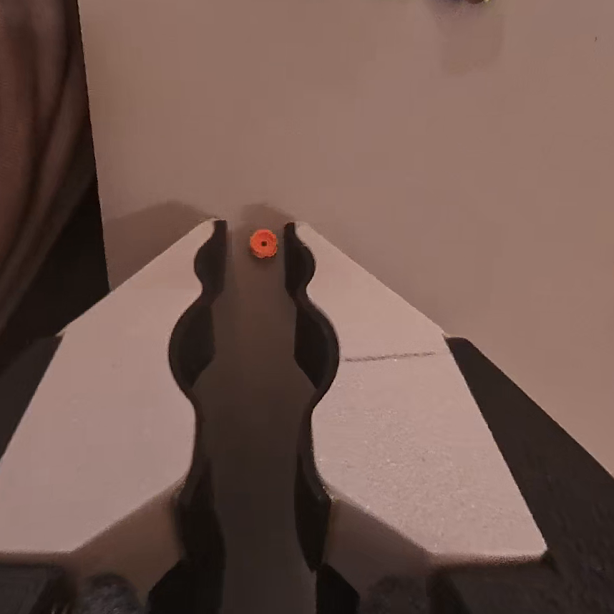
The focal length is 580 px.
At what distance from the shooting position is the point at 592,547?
0.069 meters

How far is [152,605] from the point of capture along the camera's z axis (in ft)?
0.440

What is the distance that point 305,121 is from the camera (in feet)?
0.534

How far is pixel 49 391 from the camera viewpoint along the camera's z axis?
0.271 feet

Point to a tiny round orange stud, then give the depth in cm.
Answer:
[262, 242], 15.3 cm
